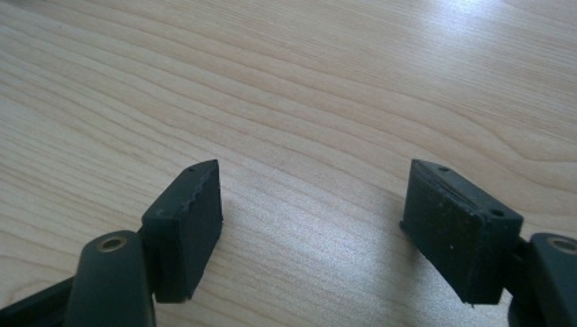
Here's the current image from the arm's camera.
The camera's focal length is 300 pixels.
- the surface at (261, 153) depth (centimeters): 12
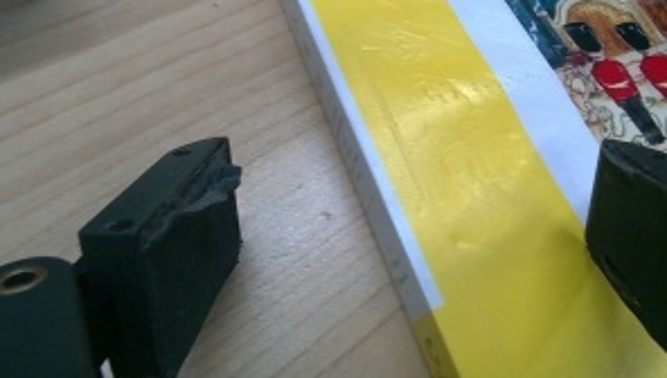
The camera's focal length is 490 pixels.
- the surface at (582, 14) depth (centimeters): 13
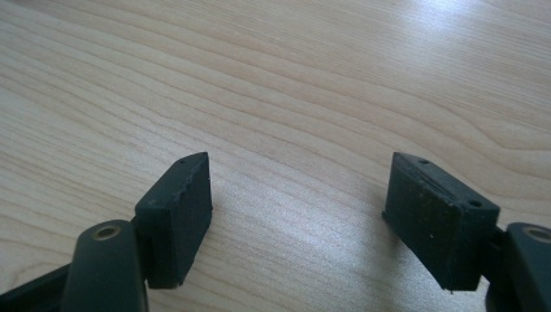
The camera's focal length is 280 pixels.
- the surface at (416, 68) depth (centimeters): 14
